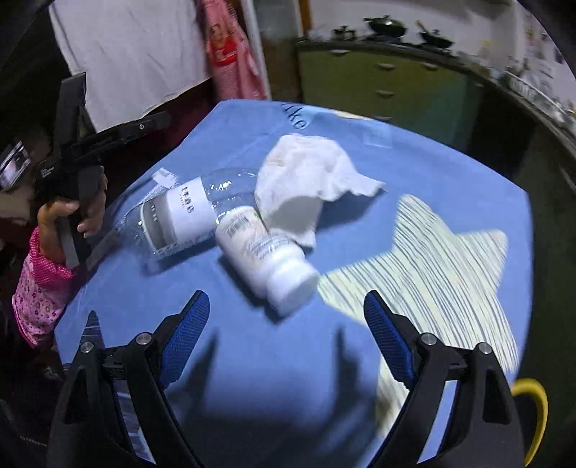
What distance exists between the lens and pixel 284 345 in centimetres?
14.9

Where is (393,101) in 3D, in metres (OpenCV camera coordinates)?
(0.791, -0.979, 1.268)

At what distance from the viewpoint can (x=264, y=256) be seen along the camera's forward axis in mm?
146

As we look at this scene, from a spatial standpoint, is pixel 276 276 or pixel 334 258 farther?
pixel 334 258

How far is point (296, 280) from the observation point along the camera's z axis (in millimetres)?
136

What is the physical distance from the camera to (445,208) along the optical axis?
198 mm

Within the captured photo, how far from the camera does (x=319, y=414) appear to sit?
0.373 ft

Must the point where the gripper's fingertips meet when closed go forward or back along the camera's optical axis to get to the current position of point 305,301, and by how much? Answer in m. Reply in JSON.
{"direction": "forward", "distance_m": 0.036}

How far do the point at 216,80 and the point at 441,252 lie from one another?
1305 millimetres

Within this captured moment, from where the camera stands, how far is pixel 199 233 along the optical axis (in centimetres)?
19.1

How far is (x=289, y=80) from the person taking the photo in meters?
1.293

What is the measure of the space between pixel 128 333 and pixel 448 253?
1.055ft

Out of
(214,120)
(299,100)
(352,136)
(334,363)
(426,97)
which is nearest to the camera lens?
(334,363)

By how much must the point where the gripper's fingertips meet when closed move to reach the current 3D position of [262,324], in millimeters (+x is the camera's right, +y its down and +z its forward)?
(-19, 32, 32)

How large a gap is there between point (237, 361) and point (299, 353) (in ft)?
0.156

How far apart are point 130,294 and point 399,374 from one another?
0.813 ft

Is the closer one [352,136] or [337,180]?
[337,180]

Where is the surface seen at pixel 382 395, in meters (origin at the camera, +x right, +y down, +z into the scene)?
(0.067, 0.112, 0.114)

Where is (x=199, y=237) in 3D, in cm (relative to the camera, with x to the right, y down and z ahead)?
(-8.0, 0.2, 19.4)

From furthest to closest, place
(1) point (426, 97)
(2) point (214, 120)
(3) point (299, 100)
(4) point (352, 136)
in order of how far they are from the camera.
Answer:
(3) point (299, 100) > (1) point (426, 97) > (2) point (214, 120) > (4) point (352, 136)

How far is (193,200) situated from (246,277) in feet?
0.288

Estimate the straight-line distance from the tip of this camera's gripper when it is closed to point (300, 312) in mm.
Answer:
42

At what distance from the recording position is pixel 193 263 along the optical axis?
0.676 ft

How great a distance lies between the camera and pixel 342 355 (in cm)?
13.8

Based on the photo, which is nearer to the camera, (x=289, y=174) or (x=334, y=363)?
(x=334, y=363)

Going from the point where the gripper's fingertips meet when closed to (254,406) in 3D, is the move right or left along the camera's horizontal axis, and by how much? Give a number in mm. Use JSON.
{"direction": "left", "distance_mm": 23}

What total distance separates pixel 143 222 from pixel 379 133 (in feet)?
1.034
